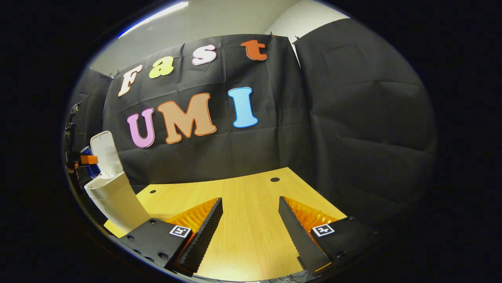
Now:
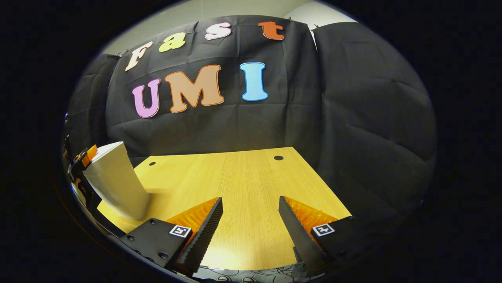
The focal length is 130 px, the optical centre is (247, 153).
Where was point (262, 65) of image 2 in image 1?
[249, 89]
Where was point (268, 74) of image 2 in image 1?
[256, 98]
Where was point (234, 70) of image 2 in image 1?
[223, 97]
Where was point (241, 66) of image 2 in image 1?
[229, 92]
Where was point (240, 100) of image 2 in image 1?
[231, 127]
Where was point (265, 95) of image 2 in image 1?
[255, 120]
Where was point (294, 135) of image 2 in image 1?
[288, 156]
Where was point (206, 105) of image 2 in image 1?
[200, 135]
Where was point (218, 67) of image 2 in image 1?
[207, 95]
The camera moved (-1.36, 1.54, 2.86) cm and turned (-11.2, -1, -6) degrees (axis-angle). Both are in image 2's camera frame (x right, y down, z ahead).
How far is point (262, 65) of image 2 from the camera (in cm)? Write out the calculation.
Same point in image 1: (249, 89)
Lens distortion: too large to triangulate
Depth by eye ~ 66.3 cm
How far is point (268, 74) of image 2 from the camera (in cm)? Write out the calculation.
Same point in image 1: (256, 98)
Lens distortion: too large to triangulate
Depth by eye ~ 69.7 cm
